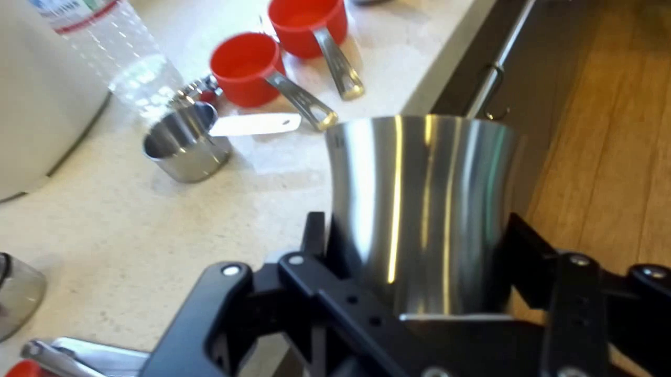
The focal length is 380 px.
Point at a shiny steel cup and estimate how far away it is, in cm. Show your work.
Location: (419, 209)
Opposite edges: (332, 214), (509, 214)
Size in the image = 509 - 332 = 177 px
Physical size: about 6.4 cm
Distance = focal length * physical size / size in the image = 380 * 6.4 / 177 = 13.7 cm
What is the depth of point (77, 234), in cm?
30.4
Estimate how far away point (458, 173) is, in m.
0.12
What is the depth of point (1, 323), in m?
0.25
